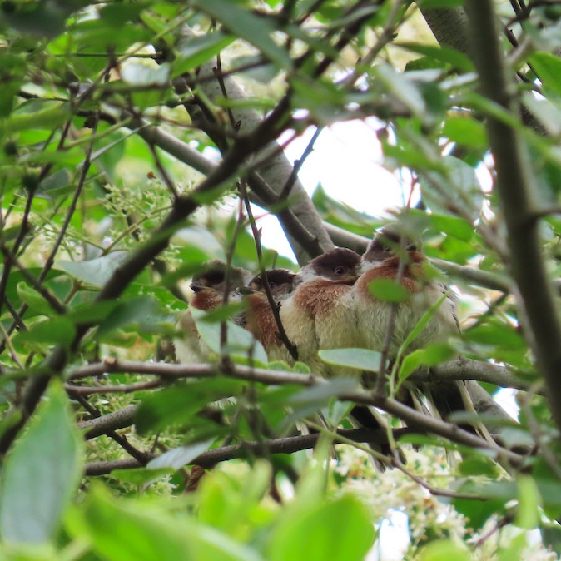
extra camera distance the bird @ column 329, row 324 compared to point column 526, row 236: 360 millimetres
camera-to-fledgling bird @ column 407, row 311 distance: 833 millimetres
the group of birds huddled @ column 335, row 309 depth value: 840 millimetres
camera depth of point column 51, row 444: 445 millimetres
straight-line distance the bird @ column 329, row 324 to the group of birds huddled @ column 335, row 309: 9 millimetres
